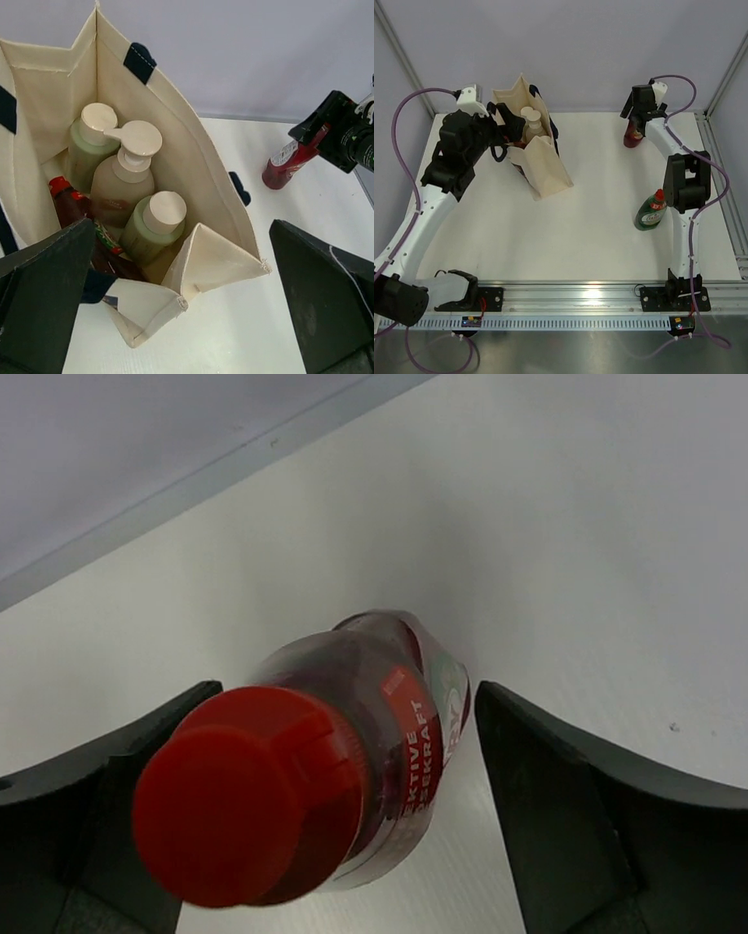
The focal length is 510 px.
How far should you strafe to line up with the red-capped dark red bottle located at (x=382, y=741)? 0.6 centimeters to the right
